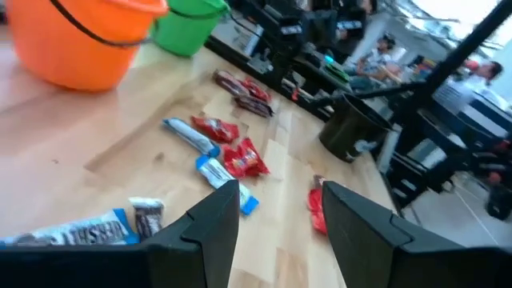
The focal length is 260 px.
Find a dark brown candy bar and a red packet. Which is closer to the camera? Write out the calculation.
Dark brown candy bar: pixel (148, 206), depth: about 23.5 cm
Red packet: pixel (221, 131), depth: about 40.0 cm
Compare the depths: 23.5 < 40.0
Closer to the camera: dark brown candy bar
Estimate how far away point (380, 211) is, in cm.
7.6
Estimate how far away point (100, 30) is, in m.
0.259
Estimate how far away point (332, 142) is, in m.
0.605
